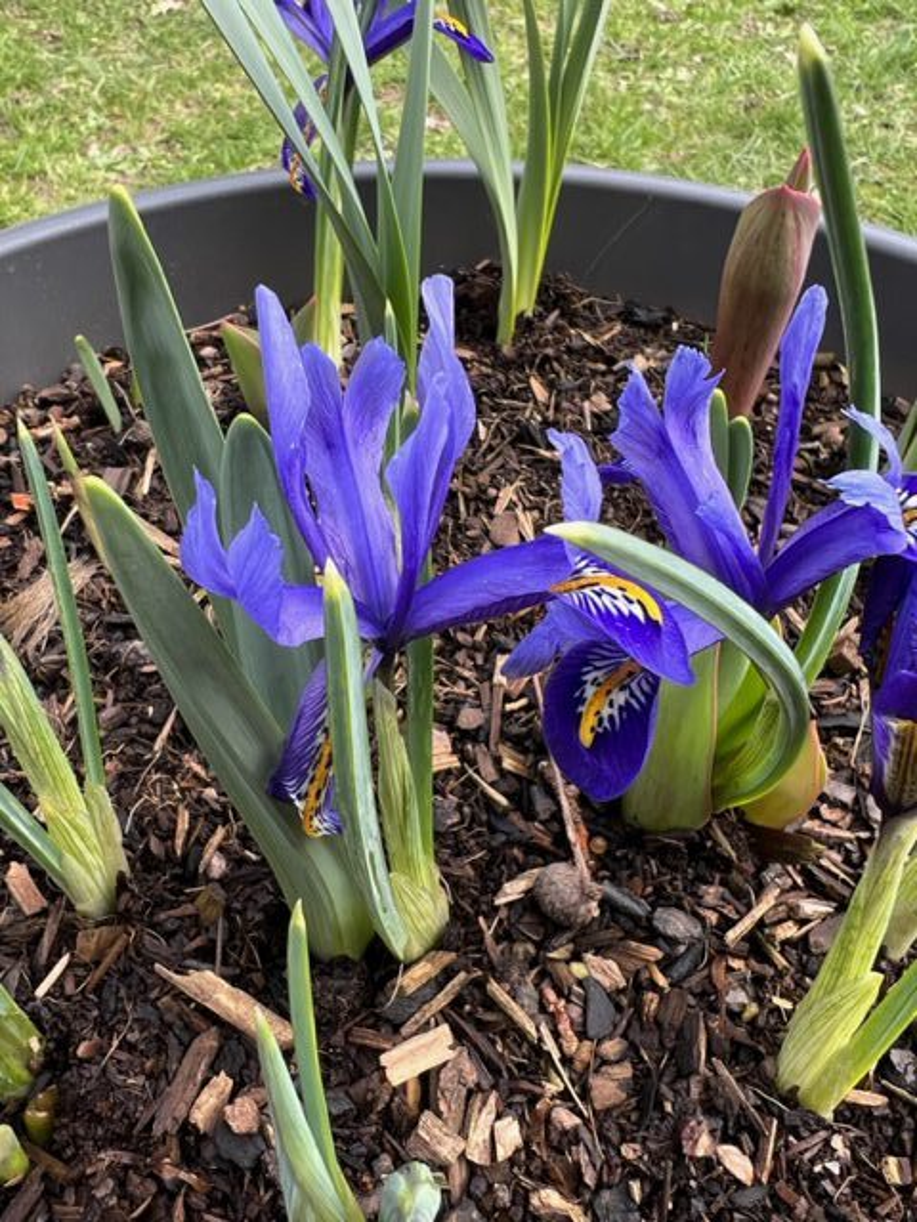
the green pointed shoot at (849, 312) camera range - 33.8 centimeters
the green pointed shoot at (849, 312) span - 11.3 centimeters
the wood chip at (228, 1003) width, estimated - 0.6 centimeters
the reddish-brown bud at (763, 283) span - 6.3 centimeters
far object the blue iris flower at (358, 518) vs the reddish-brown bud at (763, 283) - The reddish-brown bud
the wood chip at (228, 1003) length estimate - 2.9 centimeters
